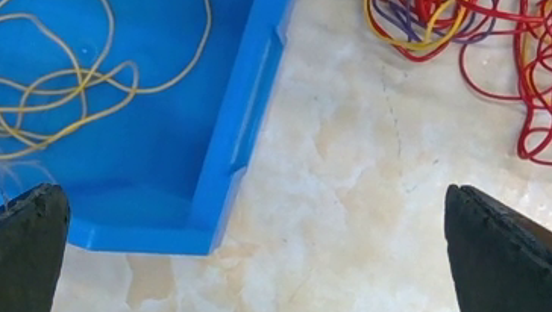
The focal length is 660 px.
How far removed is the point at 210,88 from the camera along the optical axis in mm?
360

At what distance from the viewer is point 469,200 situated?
0.450ft

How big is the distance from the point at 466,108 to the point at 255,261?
0.140 metres

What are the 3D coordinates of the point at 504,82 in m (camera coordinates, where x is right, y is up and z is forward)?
(0.119, 0.039, 0.343)

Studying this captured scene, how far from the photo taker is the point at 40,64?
14.72 inches

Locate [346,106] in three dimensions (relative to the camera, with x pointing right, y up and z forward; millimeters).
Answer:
(38, 27, 355)

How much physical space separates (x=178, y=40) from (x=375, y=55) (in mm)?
109

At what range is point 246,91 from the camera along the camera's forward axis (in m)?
0.307

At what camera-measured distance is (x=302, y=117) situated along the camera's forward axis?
0.358 meters

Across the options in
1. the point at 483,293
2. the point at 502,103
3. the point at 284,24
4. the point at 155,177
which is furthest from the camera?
the point at 155,177

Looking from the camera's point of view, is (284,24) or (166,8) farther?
(166,8)

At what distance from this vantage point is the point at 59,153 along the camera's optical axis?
370 millimetres

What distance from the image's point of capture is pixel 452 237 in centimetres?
14.7

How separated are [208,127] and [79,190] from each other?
0.081 m

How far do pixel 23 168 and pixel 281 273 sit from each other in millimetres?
146

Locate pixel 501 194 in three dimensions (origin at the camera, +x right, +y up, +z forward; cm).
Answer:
(11.7, -2.0, 34.5)

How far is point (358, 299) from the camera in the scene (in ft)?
1.169

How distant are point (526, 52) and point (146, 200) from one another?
0.688 feet

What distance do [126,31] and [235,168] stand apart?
113 millimetres

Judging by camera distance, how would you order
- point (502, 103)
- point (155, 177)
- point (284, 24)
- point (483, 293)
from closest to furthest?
1. point (483, 293)
2. point (284, 24)
3. point (502, 103)
4. point (155, 177)

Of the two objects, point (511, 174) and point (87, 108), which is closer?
point (511, 174)

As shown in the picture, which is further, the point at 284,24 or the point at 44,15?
the point at 44,15

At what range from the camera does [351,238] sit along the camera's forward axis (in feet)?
1.168
